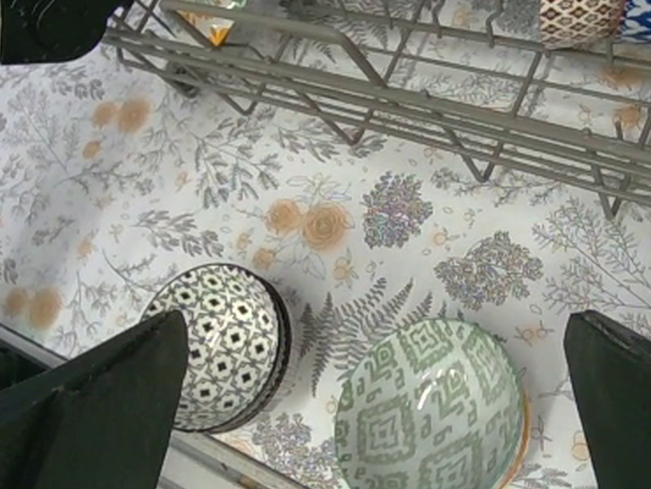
The z-distance from the camera to the point at (400,336) is 0.427 m.
Seen from the camera, the point at (556,39) lies at a depth of 0.405 m.
The vector from the point at (400,336) to the point at (558,459) has a length of 0.123 m.
Checking the point at (400,419) against the point at (366,296), the farther from the camera turns out to be the point at (366,296).
In this photo, of the point at (41,445) and the point at (393,262), the more distant one is the point at (393,262).
Relative to the camera, the point at (558,459) sits at a depth of 0.413 m.
The distance separating the point at (41,445) and the point at (400,419) is roughly 0.367 m.
